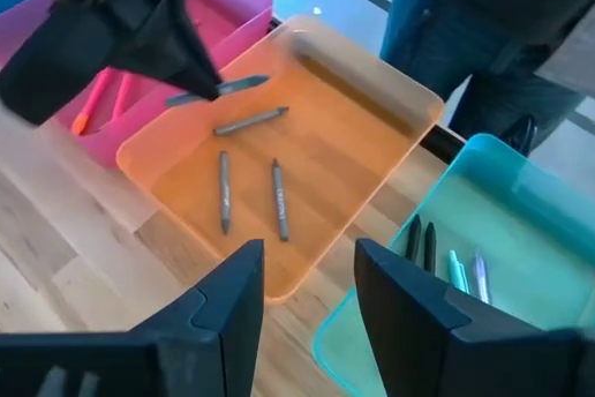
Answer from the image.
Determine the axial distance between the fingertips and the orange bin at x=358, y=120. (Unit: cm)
~32.9 cm
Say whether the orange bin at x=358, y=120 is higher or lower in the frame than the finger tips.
Higher
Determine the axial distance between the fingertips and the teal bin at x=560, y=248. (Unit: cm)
~22.9 cm
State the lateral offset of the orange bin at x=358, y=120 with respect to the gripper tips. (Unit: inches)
Right: 3.1 in
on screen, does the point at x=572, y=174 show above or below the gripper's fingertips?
Above
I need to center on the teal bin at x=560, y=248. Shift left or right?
Right
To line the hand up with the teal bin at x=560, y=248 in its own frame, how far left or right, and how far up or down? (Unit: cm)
Right: 26.9 cm, down: 12.8 cm
